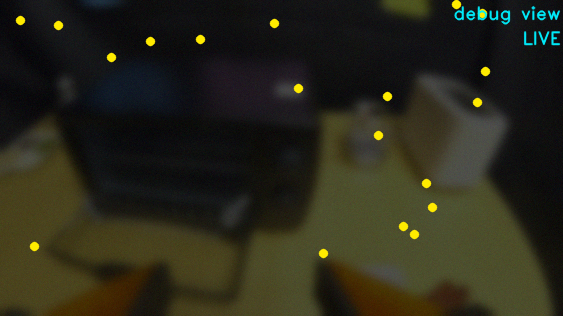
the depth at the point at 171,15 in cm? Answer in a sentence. Its depth is about 64.7 centimeters.
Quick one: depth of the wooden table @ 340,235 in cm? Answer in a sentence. The depth is 39.1 centimeters.
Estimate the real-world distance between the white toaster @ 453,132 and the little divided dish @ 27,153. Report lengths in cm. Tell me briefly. roughly 84.0 centimeters
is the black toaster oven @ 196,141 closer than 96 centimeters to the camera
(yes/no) yes
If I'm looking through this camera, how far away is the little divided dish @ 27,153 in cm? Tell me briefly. 47.4 centimeters.
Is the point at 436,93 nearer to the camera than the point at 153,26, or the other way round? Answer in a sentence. The closer one is the point at 436,93.
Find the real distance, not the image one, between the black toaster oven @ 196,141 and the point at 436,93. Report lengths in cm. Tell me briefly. approx 42.4 centimeters
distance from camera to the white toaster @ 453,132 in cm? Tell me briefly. Roughly 41.3 centimeters from the viewpoint.
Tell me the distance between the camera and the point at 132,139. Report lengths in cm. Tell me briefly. Somewhere near 45.2 centimeters.
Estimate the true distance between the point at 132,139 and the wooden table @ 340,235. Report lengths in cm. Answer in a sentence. I get 37.6 centimeters.
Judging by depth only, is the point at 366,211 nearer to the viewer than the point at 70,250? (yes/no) no
